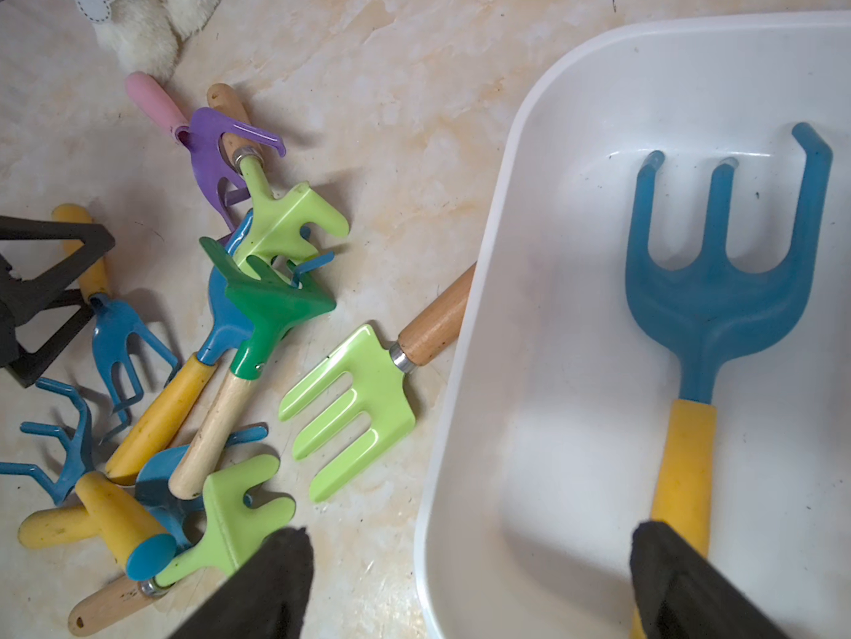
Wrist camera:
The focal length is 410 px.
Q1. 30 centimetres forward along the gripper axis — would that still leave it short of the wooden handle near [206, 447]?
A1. Nope

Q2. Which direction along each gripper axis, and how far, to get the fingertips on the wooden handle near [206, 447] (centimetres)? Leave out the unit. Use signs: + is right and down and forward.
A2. [-16.5, 9.3, 13.4]

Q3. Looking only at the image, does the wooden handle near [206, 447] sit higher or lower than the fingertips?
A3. Higher

